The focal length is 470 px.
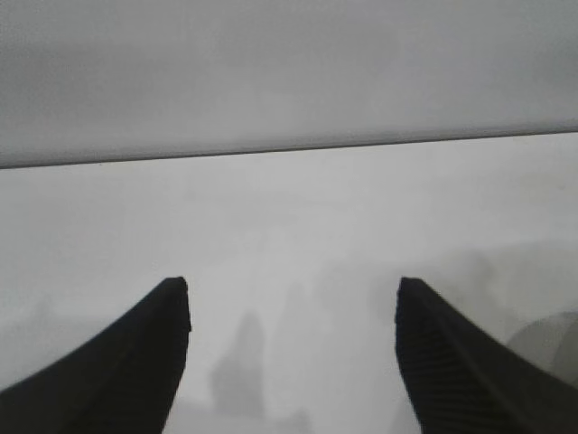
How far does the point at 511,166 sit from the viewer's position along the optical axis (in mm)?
379

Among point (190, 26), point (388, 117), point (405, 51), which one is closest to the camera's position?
point (190, 26)

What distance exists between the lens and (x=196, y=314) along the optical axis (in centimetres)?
26.3

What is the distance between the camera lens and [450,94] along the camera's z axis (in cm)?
33.3

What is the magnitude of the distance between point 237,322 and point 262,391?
0.131ft

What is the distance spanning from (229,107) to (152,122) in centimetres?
4.8

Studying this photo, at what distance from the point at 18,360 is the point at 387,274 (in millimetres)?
213

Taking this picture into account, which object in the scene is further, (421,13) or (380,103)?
(380,103)

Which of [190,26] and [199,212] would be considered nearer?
[190,26]

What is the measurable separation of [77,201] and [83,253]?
0.033 m

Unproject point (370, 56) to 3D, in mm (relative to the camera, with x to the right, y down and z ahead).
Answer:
(46, -89, 282)

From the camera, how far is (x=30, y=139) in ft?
0.894

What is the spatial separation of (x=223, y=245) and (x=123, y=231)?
0.058 meters

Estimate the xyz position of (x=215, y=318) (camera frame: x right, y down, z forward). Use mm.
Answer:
(-45, 65, 265)

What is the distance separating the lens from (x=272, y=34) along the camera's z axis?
251 millimetres

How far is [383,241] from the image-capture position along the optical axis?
0.316 m

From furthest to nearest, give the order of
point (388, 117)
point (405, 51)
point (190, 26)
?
point (388, 117) → point (405, 51) → point (190, 26)

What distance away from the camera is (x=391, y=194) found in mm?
335

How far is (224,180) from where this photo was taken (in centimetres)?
30.3

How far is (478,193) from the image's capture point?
14.08 inches

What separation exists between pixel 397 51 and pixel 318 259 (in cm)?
13.7

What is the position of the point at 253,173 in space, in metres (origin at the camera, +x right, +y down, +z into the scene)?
(-0.028, -0.021, 0.312)

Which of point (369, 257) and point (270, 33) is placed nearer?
point (270, 33)
